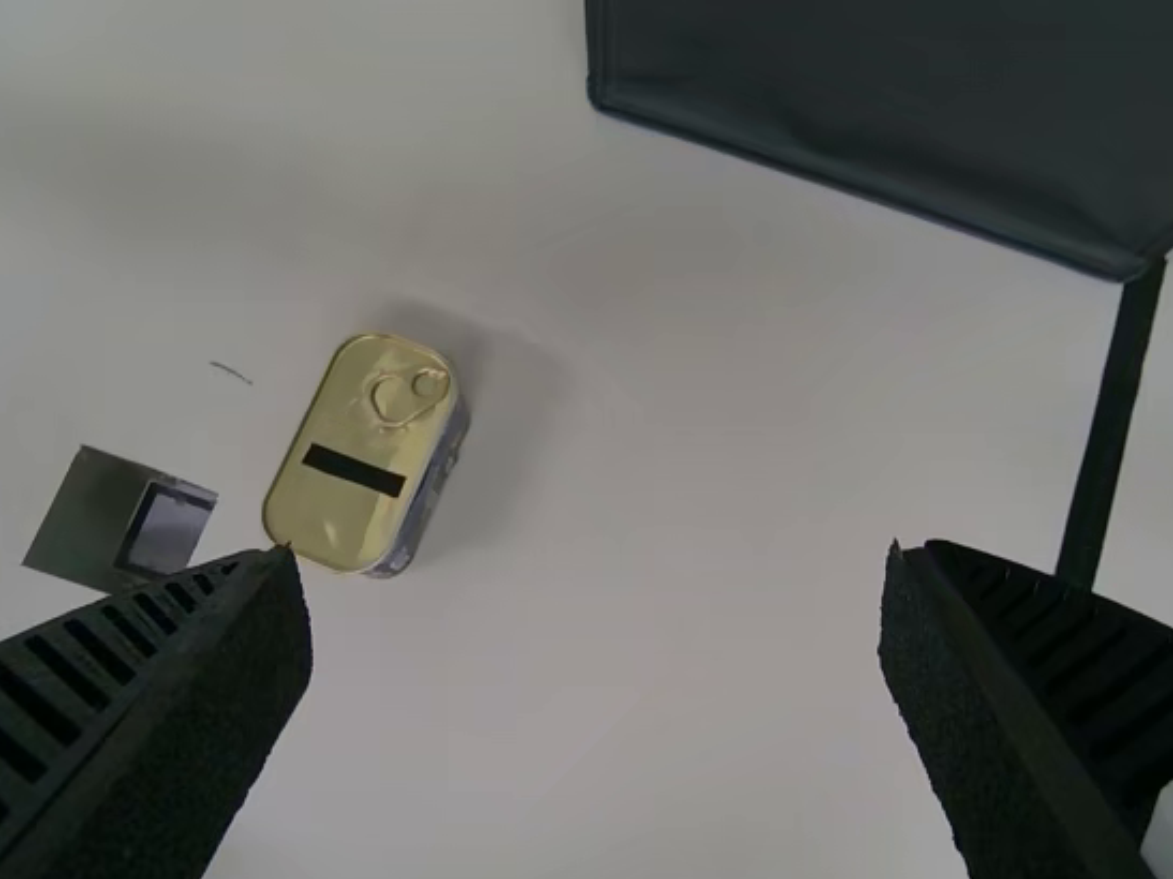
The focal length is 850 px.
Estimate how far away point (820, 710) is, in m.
0.381
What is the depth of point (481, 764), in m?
0.371
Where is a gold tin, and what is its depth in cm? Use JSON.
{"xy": [376, 449], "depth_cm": 34.6}
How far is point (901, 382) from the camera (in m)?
0.411
